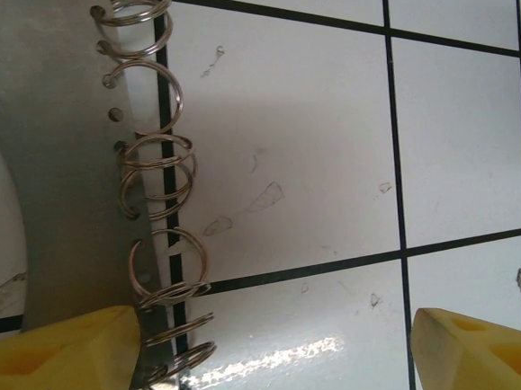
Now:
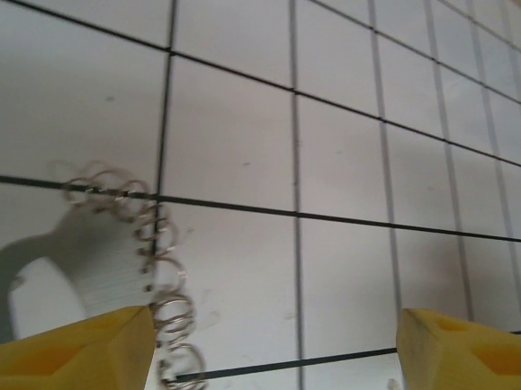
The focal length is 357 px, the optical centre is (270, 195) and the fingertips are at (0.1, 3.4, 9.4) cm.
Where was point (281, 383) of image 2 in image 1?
[379, 282]
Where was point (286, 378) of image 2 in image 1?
[386, 275]
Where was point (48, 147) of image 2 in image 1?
out of view
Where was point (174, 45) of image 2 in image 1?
out of view
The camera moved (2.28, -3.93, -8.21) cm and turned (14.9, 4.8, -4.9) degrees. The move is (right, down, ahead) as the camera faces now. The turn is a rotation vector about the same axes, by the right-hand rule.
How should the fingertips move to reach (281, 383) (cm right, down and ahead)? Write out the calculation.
In image 1: (379, 282)
Lens distortion: small
With the camera's turn undone = (379, 282) rotated by (-14.9, -4.8, 4.9) degrees = (344, 395)
Disparity in x = 344 - 281 = 63 px
Pixels from centre = 344 - 270 = 74 px
Depth = (focal length * move right - pixels from centre * move ahead) / disparity = (357 * 2.28 - 74 * (-8.21)) / 63 = (813.96 - (-607.54)) / 63 = 1421.5 / 63 = 22.6 cm
Right of the camera ~ 0.7 cm
Down from the camera ~ 12.1 cm
Offset = (right, down, depth) - fingertips = (0.7, 12.1, 22.6) - (0.1, 3.4, 9.4) = (0.6, 8.7, 13.2) cm
If I closed now, would that point be between the fingertips? no
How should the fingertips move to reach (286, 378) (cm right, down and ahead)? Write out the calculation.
In image 1: (386, 275)
Lens distortion: small
With the camera's turn undone = (386, 275) rotated by (-14.9, -4.8, 4.9) degrees = (352, 387)
Disparity in x = 352 - 286 = 66 px
Pixels from centre = 352 - 270 = 82 px
Depth = (focal length * move right - pixels from centre * move ahead) / disparity = (357 * 2.28 - 82 * (-8.21)) / 66 = (813.96 - (-673.22)) / 66 = 1487.18 / 66 = 22.5 cm
Right of the camera = (x - centre x) * depth / focal length = (286 - 270) * 22.5 / 357 = 1.0 cm
Down from the camera = (y - centre y) * depth / focal length = (378 - 195) * 22.5 / 357 = 11.5 cm
Offset = (right, down, depth) - fingertips = (1.0, 11.5, 22.5) - (0.1, 3.4, 9.4) = (0.9, 8.1, 13.1) cm
If I closed now, would that point be between the fingertips? no
